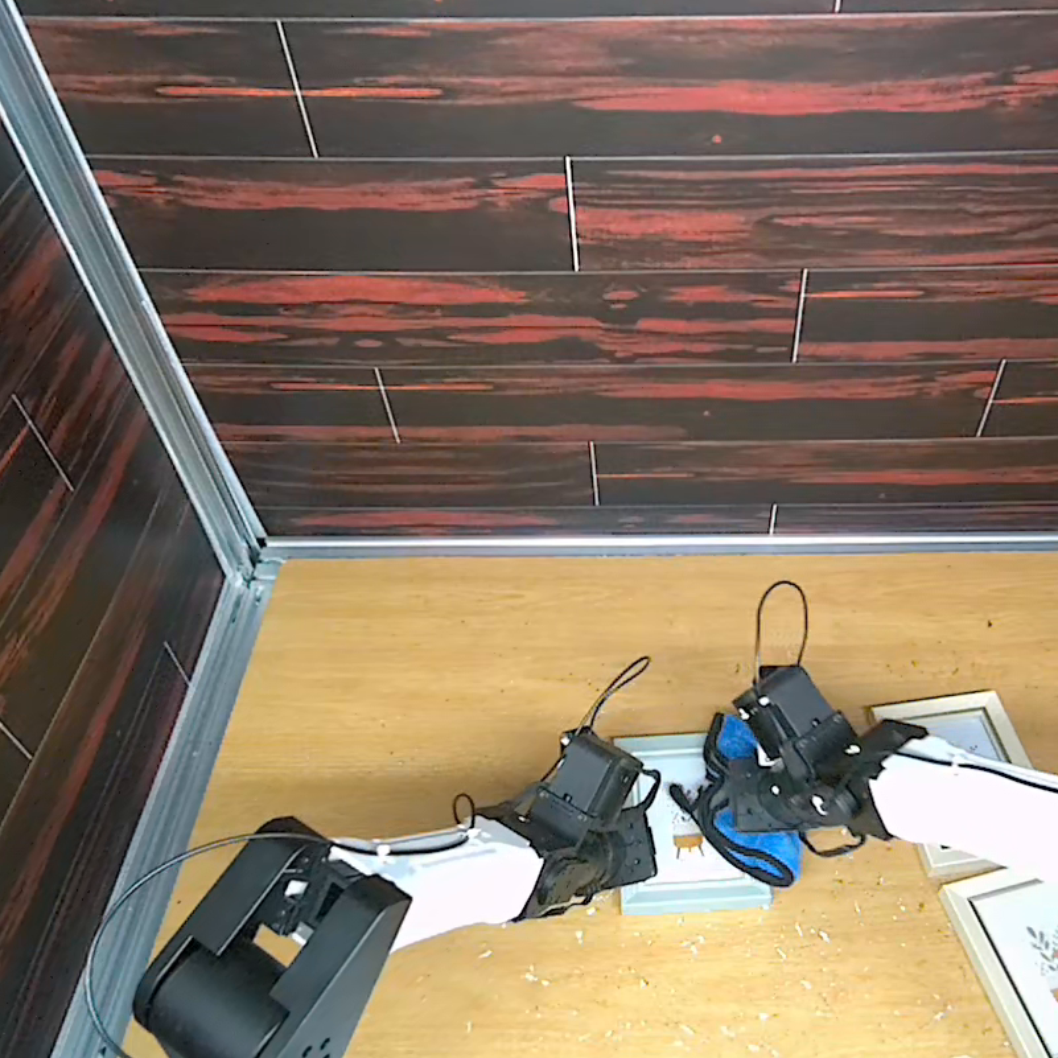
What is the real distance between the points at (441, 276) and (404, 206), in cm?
7.4
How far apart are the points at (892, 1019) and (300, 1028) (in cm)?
57.4
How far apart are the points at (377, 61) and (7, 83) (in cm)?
30.9
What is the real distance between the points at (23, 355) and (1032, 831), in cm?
90.2
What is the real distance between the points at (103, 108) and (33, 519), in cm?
36.5
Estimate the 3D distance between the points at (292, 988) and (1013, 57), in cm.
88.0
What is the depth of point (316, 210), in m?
0.913
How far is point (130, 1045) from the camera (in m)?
0.858
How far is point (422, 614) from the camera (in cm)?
117.8
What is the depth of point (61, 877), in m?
0.901
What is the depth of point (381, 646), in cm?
114.0
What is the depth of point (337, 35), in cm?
79.5
